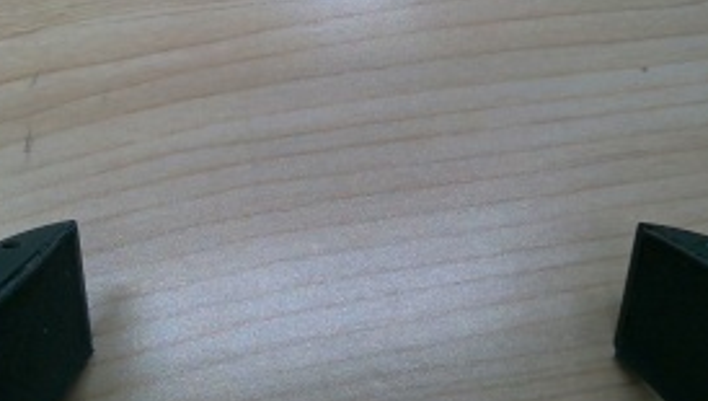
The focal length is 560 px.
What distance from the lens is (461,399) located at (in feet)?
0.314

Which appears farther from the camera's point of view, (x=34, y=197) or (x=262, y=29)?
(x=262, y=29)

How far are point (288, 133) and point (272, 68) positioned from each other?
0.058 feet

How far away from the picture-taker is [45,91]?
4.59 inches

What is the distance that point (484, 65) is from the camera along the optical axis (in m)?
0.129

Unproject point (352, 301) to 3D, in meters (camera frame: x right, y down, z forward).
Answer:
(0.000, 0.018, 0.102)

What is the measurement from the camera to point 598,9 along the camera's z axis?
14.0cm

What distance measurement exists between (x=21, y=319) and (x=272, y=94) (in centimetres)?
7.1

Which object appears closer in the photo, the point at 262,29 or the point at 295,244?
the point at 295,244

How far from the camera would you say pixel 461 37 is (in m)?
0.133

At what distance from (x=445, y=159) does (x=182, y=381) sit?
0.218ft

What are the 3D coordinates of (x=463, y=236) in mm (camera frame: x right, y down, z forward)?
(21, 7, 109)

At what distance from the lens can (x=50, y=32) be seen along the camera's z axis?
124 mm

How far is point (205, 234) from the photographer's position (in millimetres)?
105

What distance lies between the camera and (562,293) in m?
0.106

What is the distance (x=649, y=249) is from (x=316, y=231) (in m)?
0.055

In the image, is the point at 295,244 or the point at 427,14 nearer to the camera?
the point at 295,244

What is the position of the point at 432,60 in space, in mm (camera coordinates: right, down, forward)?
(17, -31, 129)

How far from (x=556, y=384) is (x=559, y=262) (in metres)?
0.023

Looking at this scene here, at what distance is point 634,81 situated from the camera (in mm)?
130

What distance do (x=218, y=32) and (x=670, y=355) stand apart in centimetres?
10.7
